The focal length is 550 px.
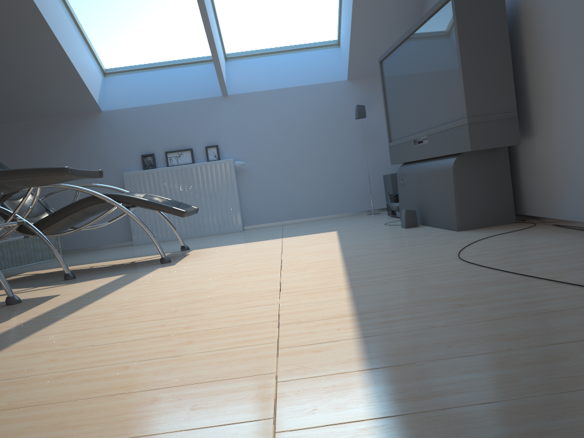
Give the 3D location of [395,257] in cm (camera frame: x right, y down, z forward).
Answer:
(52, 20, 275)

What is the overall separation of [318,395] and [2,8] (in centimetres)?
478

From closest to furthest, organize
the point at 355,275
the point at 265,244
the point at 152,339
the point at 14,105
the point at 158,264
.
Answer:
the point at 152,339 < the point at 355,275 < the point at 158,264 < the point at 265,244 < the point at 14,105

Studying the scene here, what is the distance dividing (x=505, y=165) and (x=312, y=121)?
289cm

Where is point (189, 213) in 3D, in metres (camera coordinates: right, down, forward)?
(-0.78, -0.04, 4.12)

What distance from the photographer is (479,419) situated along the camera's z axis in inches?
36.0

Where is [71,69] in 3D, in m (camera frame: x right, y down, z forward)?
(-2.16, -1.46, 5.35)

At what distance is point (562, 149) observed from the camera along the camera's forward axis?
2.95 m

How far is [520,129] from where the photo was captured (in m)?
3.43

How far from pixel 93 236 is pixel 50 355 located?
459 cm

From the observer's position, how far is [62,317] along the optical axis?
2341mm

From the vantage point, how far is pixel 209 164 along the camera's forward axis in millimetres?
5917

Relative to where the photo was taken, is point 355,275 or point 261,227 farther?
point 261,227

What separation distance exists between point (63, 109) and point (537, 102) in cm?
477

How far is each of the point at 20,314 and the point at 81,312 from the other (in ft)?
1.24

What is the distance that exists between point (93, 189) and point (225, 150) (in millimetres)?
1515

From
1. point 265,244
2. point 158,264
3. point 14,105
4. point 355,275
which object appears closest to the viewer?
point 355,275

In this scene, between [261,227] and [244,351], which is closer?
[244,351]

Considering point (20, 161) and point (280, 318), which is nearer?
point (280, 318)

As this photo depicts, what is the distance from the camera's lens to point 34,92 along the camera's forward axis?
558 centimetres

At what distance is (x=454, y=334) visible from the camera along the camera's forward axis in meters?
1.39

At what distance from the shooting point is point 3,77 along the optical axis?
17.5 feet

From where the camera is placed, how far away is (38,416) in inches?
47.6
